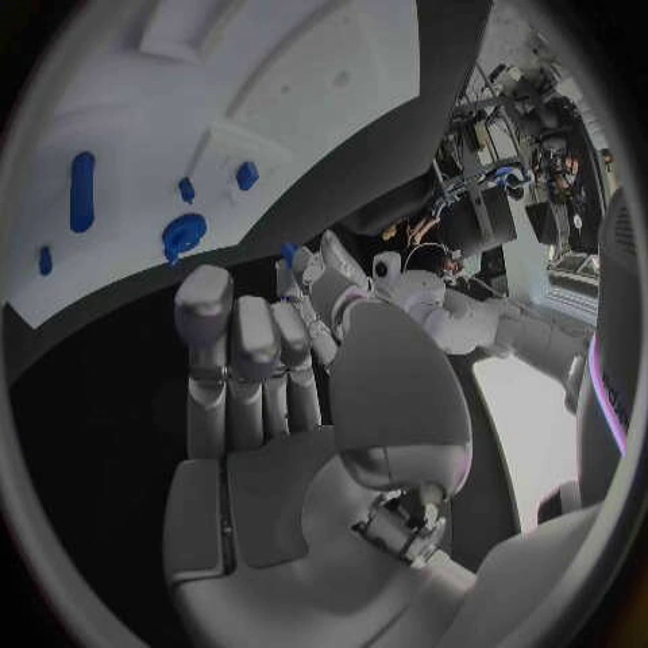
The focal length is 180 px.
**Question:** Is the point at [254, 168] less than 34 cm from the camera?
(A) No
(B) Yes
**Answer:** B

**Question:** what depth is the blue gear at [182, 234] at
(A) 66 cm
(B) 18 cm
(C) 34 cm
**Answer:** B

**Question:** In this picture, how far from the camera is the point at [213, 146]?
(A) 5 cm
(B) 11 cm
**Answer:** B

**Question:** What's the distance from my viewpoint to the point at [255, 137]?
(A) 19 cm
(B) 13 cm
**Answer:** B

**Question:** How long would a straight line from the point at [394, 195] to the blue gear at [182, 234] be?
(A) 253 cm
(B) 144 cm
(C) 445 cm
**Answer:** B

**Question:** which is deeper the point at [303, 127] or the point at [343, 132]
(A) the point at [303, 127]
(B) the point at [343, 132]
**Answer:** B

